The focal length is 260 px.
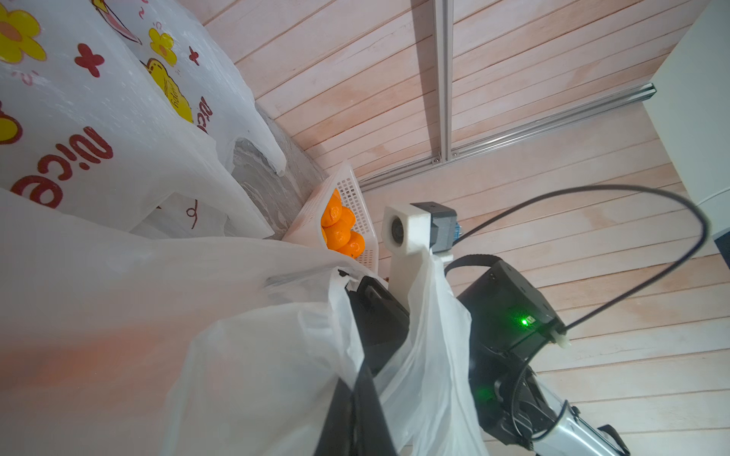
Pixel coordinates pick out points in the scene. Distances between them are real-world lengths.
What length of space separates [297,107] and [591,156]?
0.842m

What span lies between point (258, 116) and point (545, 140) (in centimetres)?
83.8

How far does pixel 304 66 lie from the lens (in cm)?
50.1

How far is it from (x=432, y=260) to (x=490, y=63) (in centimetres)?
62.8

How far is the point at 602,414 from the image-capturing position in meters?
0.638

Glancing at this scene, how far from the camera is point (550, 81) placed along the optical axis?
666mm

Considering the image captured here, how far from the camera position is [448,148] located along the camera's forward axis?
2.652ft

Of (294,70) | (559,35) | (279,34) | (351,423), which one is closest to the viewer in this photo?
(351,423)

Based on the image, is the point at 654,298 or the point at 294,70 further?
the point at 654,298

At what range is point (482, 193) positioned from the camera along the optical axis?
2.698 ft

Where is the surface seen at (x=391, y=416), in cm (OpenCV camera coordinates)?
(1.6, 8.5, 12.6)

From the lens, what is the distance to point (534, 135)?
2.624 feet

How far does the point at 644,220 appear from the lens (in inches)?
26.95

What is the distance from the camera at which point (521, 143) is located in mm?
814

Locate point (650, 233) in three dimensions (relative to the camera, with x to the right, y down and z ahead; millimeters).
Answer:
(774, 1, 675)

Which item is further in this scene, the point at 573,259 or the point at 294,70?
the point at 573,259

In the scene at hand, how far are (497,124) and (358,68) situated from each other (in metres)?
0.496
